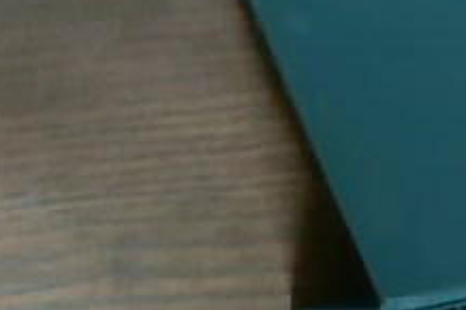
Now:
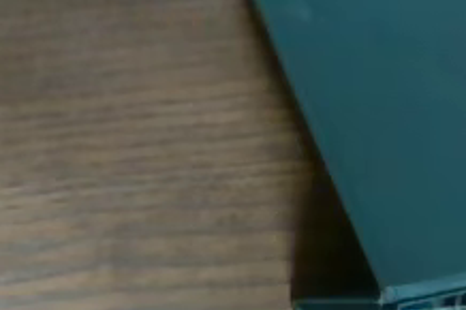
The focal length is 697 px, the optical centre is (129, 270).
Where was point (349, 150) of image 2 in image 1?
[349, 163]
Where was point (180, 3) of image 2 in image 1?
[181, 16]
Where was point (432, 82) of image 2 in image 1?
[432, 95]
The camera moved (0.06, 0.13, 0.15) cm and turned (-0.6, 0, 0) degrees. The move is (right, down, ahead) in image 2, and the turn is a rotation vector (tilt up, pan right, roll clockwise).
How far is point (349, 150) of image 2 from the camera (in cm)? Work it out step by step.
In image 1: (349, 163)
Lens distortion: small
Corrected for the turn = (349, 163) rotated by (0.6, 0, 0) degrees = (349, 156)
Parallax in y = 156 - 150 = 6 px, too small to triangulate
Depth by eye ≈ 23.4 cm
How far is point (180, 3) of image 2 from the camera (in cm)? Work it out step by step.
In image 1: (181, 16)
Lens distortion: small
Corrected for the turn = (181, 16) rotated by (0.6, 0, 0) degrees = (181, 8)
Parallax in y = 8 - 3 = 5 px, too small to triangulate
Depth by eye ≈ 29.0 cm
